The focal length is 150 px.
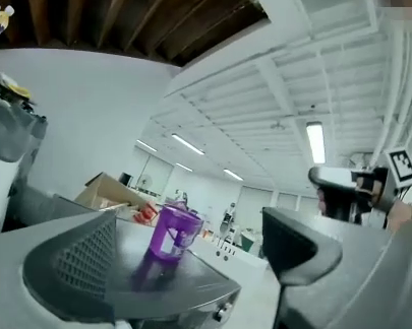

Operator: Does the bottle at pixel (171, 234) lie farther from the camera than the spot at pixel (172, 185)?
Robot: nope
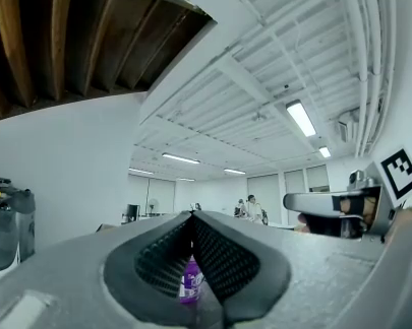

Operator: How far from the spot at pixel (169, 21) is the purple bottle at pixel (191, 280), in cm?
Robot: I get 151.2 cm.
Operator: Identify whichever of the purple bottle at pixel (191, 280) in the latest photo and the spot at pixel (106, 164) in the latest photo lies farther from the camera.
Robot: The spot at pixel (106, 164) in the latest photo is the more distant one.
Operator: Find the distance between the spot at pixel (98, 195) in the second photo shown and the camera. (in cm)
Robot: I'd estimate 134.5 cm.
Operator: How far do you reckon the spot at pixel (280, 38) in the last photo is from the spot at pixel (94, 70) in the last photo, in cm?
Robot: It's about 188.8 cm.
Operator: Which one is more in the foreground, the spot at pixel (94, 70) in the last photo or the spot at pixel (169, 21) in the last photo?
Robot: The closer one is the spot at pixel (169, 21) in the last photo.
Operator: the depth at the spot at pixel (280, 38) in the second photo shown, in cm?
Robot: The camera is 116.3 cm from the spot at pixel (280, 38) in the second photo shown.
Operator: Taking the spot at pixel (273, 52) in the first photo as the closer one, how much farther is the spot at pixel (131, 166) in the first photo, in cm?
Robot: by 599.0 cm
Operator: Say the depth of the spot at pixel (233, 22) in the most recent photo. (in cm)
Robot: 83.3 cm from the camera.
